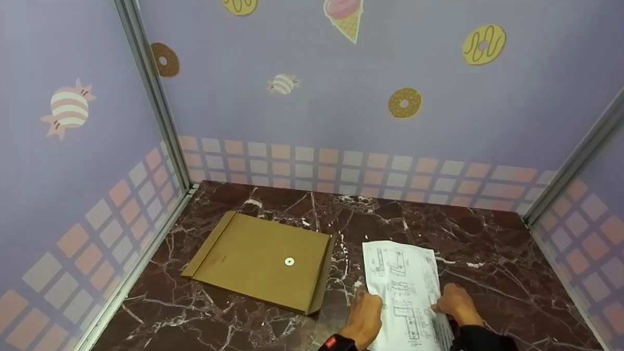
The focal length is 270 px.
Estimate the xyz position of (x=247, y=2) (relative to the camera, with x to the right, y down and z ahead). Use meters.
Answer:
(-0.151, -0.402, 0.643)

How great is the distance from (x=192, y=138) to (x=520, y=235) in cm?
109.0

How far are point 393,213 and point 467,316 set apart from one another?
412 mm

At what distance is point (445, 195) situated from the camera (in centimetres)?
92.8

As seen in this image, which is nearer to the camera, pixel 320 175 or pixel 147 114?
pixel 147 114

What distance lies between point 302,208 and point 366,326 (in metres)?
0.446

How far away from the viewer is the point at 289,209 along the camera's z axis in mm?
893

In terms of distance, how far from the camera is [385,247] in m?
0.774

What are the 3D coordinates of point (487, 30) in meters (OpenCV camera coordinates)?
(0.400, -0.328, 0.629)

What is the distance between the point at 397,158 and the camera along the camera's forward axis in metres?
0.858

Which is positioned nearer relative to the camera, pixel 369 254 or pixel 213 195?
pixel 369 254

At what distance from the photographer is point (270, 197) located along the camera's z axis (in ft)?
3.073

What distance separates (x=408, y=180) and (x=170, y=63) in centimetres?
78.9

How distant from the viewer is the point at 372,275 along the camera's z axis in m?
0.707

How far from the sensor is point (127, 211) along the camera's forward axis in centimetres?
73.2

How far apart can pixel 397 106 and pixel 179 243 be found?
72.7 centimetres

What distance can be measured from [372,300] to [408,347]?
13.1 cm

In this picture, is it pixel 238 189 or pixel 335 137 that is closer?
pixel 335 137

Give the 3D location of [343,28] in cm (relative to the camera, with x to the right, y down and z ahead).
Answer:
(7.4, -34.7, 65.5)

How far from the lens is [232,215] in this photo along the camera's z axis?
2.816 ft

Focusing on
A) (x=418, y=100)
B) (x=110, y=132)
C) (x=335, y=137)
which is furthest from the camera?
(x=335, y=137)

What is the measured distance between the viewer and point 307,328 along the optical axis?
0.607 meters

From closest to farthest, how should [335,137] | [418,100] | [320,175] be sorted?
[418,100] → [335,137] → [320,175]
